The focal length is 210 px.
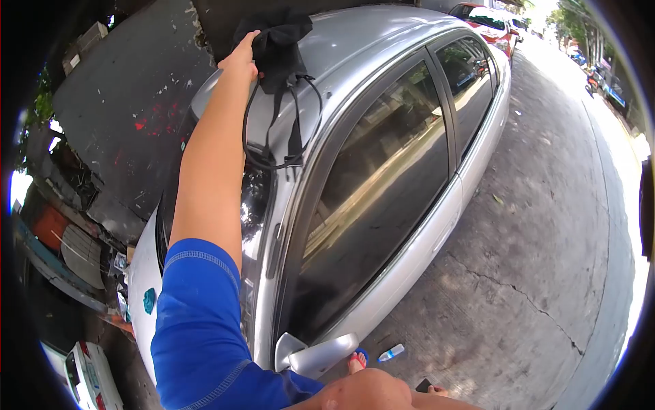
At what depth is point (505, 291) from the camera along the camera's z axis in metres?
1.029

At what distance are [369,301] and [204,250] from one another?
1.784 feet

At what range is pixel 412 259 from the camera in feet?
2.111

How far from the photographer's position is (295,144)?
320 millimetres

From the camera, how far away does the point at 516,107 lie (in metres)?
1.697

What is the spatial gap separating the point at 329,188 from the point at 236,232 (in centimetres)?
84.8

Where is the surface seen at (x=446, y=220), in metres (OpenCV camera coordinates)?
(0.403, 0.041, 0.688)

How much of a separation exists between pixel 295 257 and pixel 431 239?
483 mm

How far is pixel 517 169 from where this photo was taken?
1403 mm

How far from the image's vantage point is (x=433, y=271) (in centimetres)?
130.4

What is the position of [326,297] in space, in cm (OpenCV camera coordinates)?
(-3.6, 36.6, 82.3)

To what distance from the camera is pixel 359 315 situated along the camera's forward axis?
1.965 ft

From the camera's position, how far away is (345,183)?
45.46 inches

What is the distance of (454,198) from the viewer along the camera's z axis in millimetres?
688

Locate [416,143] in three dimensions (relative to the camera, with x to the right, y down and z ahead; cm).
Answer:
(38.3, -30.8, 90.7)
